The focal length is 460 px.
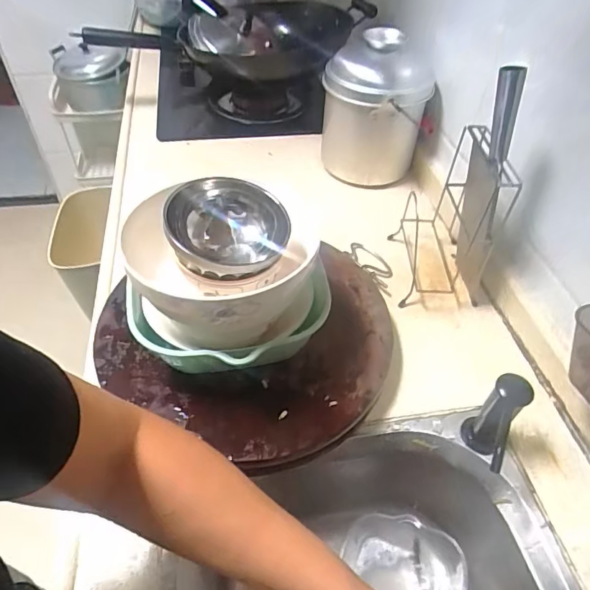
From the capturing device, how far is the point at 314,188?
0.94 meters

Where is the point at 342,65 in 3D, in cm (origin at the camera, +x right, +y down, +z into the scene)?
(8.3, -40.3, 81.6)

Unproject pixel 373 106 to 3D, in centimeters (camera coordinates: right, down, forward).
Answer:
(13.6, -32.7, 80.2)

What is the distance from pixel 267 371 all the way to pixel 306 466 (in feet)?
0.38

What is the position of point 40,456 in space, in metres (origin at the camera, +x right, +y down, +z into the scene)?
(-0.137, 0.087, 0.250)

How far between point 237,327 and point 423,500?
0.43 meters

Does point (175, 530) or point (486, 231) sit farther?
point (486, 231)

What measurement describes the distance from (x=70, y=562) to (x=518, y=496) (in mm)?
461

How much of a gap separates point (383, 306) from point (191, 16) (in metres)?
0.99

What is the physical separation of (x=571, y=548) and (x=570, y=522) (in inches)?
1.06

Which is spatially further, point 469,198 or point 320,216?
point 320,216

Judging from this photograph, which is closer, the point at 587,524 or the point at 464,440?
the point at 587,524

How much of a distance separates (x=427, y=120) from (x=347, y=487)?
2.163ft

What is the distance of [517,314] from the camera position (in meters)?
0.66

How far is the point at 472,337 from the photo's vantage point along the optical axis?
69.0 centimetres

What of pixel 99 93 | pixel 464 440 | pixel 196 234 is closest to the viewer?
pixel 196 234

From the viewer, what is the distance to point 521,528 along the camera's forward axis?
499 mm

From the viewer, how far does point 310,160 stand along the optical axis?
0.98 m

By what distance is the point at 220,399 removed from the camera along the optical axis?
0.52m

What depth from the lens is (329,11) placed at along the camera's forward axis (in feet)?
3.79

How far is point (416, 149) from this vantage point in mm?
917

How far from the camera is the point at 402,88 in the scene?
2.596ft

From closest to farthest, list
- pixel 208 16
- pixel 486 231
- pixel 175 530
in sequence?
pixel 175 530
pixel 486 231
pixel 208 16
